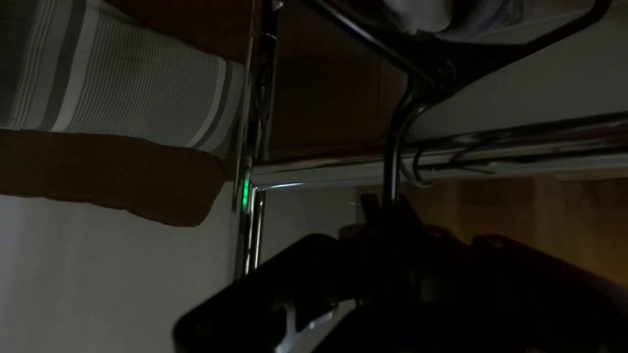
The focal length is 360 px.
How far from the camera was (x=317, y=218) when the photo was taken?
147.2cm

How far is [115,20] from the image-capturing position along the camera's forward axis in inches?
30.07

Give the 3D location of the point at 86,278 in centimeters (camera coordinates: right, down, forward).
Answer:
(-78.6, 34.3, 123.0)

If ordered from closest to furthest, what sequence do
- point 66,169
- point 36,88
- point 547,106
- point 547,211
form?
point 36,88
point 547,211
point 66,169
point 547,106

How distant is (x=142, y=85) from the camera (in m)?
0.838

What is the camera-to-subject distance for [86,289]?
1.230 m

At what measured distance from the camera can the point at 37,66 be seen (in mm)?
690

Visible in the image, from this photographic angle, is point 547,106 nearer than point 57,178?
No

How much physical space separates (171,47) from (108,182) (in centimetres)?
43.0

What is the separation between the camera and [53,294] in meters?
1.159

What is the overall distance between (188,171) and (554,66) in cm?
113.1

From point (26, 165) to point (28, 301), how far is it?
1.662 ft

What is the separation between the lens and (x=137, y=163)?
1.019 meters

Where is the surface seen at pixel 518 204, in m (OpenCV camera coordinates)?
(0.496, 0.065, 0.887)

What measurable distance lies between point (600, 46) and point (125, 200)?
142.0 cm

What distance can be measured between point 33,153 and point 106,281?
0.599 meters

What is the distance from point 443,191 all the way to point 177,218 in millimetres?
861

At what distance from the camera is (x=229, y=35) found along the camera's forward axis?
0.864 metres

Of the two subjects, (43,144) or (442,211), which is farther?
(442,211)

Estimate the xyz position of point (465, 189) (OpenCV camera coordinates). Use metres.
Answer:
(0.424, 0.034, 1.028)

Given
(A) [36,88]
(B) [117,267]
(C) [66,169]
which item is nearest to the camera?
(A) [36,88]

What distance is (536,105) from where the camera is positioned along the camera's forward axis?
1.049 m
